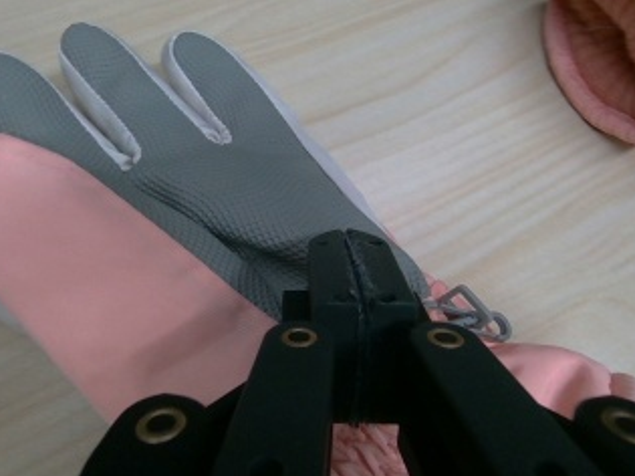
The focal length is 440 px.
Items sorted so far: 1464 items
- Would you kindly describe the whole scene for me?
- A glove with grey fingers lies on a light surface, with smooth pink material beside it and a small grey clip near its wrist end. Part of another pinkish item with a curved edge shows in the top right corner. The black jaws of a gripper reach in from the bottom of the view.
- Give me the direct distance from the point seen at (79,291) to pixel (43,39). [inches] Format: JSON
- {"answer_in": 6}
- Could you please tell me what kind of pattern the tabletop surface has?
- It has a pale, streaky wood-grain pattern.
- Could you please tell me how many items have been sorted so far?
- 1464 items
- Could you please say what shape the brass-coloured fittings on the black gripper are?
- They are round and ring-shaped.
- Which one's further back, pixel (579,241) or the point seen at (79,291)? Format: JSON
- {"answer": "pixel (579,241)"}
